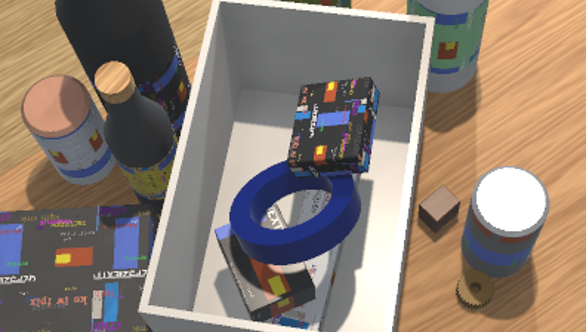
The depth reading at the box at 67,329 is 916 millimetres.
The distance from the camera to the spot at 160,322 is 824 millimetres.
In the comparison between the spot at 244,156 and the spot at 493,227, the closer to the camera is the spot at 493,227.
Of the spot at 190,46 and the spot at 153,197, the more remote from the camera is the spot at 190,46.
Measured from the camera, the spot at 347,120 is 879 millimetres away.
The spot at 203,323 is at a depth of 803 millimetres.
